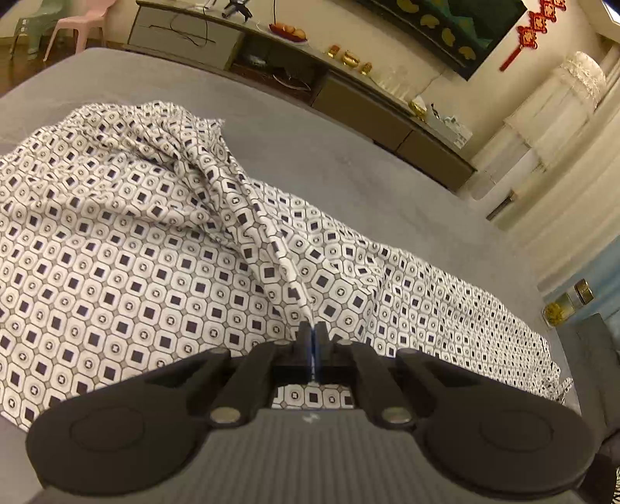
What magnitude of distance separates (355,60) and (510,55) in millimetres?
1128

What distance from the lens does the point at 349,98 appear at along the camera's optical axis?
1354 millimetres

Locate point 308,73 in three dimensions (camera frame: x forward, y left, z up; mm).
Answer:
(1388, 26, 1077)

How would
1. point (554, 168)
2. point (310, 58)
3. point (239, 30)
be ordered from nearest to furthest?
point (239, 30) → point (310, 58) → point (554, 168)

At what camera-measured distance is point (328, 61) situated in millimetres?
1287

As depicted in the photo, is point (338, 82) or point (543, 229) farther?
point (543, 229)

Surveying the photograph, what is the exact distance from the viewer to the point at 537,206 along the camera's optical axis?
1583 millimetres

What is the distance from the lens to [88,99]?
0.625 ft

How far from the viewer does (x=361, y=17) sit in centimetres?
121.7

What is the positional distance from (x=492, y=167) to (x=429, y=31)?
3.251 ft

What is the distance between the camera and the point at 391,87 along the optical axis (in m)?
1.489

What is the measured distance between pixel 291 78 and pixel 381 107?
527 millimetres

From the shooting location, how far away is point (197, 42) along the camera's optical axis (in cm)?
103.9

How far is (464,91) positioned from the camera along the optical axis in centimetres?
153.1

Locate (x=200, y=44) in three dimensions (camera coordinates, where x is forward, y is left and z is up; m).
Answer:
(1.052, 0.557, 1.086)

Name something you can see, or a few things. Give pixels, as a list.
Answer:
- patterned cloth (135, 247)

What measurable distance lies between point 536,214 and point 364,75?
1.498 m
